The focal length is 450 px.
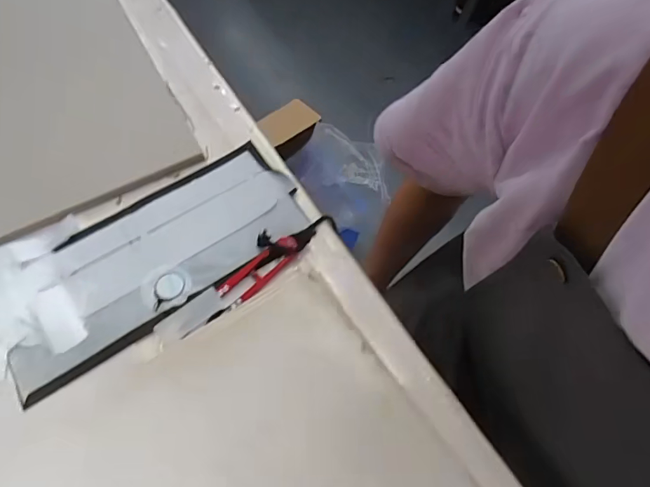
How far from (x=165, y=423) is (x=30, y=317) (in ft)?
0.43

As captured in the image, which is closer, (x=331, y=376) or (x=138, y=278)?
(x=331, y=376)

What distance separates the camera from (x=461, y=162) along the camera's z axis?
1.022ft

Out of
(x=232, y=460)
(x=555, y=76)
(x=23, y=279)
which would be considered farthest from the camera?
(x=23, y=279)

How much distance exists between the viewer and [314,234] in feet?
1.15

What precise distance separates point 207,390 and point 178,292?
8.3 centimetres

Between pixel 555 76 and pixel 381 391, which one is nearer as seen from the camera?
pixel 555 76

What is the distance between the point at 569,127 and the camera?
216mm

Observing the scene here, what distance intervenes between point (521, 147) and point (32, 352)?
1.111 feet

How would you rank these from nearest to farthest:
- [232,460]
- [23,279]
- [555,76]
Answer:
[555,76] → [232,460] → [23,279]

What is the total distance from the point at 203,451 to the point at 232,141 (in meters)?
0.25

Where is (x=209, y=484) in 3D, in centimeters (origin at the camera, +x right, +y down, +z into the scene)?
(-6.6, 13.8, 25.7)

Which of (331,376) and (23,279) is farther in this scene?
(23,279)

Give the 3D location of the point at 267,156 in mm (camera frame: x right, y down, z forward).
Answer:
(-50, -76, 390)

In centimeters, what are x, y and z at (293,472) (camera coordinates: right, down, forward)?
(-1.8, 13.0, 25.5)

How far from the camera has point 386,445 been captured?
0.848 feet

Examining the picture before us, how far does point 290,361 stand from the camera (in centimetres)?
27.9

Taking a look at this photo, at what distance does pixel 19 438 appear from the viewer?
279 millimetres

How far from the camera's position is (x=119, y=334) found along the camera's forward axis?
31.4 cm

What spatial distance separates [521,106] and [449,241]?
352mm

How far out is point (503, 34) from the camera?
247mm

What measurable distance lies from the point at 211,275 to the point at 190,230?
0.146 feet

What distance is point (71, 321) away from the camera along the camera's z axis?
317mm
